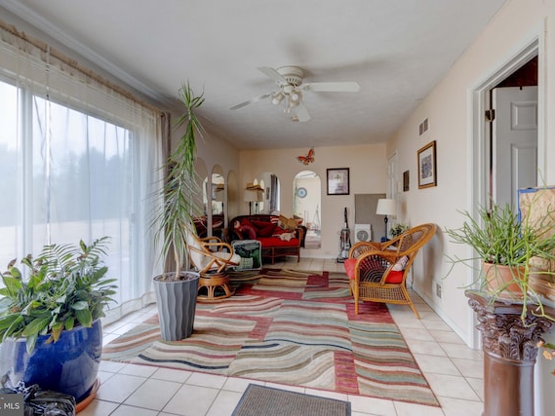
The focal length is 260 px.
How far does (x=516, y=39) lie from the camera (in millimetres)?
1661

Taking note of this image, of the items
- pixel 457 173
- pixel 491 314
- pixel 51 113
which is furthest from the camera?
pixel 457 173

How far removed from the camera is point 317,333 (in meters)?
2.41

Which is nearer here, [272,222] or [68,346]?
[68,346]

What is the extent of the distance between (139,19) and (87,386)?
7.90 ft

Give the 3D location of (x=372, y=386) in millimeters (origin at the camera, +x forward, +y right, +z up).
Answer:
(1719, 617, -1173)

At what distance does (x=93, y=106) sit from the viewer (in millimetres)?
2249

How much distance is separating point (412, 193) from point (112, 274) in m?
3.90

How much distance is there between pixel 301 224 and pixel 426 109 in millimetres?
3471

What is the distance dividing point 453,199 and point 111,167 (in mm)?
3296

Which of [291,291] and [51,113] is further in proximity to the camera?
[291,291]

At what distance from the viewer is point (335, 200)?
5.92m

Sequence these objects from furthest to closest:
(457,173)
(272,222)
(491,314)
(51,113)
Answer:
(272,222)
(457,173)
(51,113)
(491,314)

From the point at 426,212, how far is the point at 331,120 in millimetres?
1926

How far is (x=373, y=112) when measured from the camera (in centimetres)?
373

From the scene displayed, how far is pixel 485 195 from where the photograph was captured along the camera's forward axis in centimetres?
215

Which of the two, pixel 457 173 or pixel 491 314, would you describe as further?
pixel 457 173

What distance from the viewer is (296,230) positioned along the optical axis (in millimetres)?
5452

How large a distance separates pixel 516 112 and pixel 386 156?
11.6 ft

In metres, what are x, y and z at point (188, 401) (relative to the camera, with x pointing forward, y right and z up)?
(1.55, -0.54, -1.18)

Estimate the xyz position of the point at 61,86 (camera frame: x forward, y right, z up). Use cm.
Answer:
(198, -171, 97)

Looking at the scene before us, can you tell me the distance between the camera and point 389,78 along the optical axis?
2.72 metres

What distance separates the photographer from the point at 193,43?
2.06m
